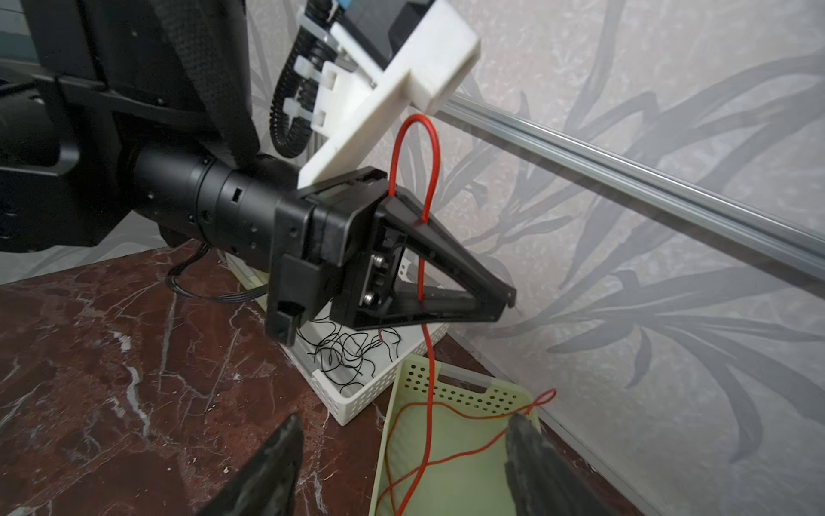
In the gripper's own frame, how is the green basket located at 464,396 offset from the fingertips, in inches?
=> Using the gripper's own axes, the move from the fingertips to the green basket located at 464,396 is 4.1 in to the right, 12.1 in down and 10.3 in forward.
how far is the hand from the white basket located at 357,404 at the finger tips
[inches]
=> Around 14.0 in to the white basket located at 357,404.
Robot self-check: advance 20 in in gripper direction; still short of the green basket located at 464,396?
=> No
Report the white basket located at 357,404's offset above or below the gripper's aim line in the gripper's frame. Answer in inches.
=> The gripper's vertical error to the white basket located at 357,404, expressed in its own frame, is 10.7 in down.
